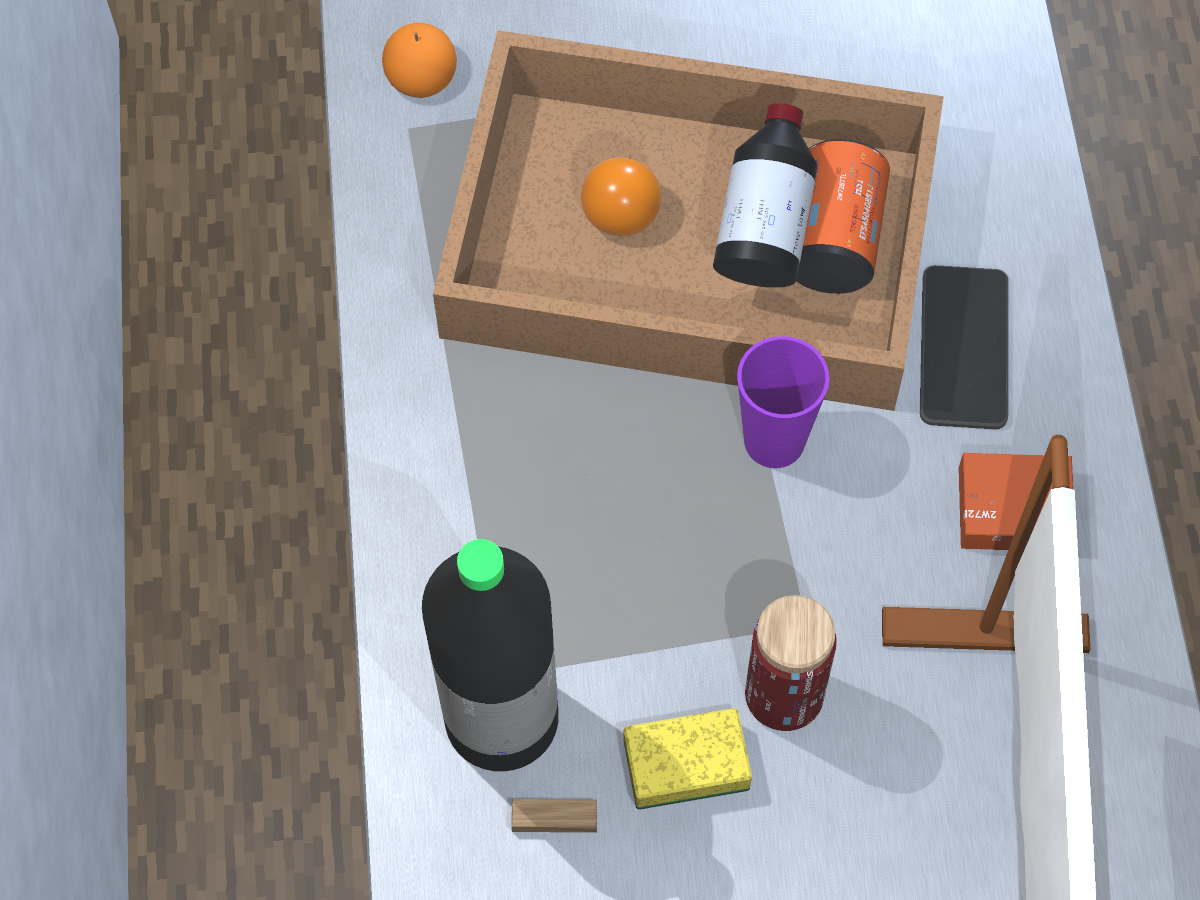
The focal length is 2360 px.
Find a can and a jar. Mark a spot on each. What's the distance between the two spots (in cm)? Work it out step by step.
Can: pixel (844, 217), depth ≈ 191.5 cm
Jar: pixel (790, 662), depth ≈ 168.2 cm
Gap across the image ≈ 34.6 cm
Depth gap = 191.5 − 168.2 = 23.3 cm
Total distance = √(gap across the image² + depth gap²) = √(34.6² + 23.3²) = 41.7 cm
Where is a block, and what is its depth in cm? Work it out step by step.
Position in the image: (554, 815)
Edge pixels: (512, 816), (596, 816)
Size in the image = 596 − 512 = 84 px
Real size ≈ 6.3 cm
Distance from the camera = focal length × real size ÷ size in the image = 2360 × 6.3 ÷ 84 = 177.0 cm
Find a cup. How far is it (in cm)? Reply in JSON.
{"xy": [780, 389], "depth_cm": 188.6}
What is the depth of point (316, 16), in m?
2.918
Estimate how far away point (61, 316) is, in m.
2.365
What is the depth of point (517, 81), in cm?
203.8
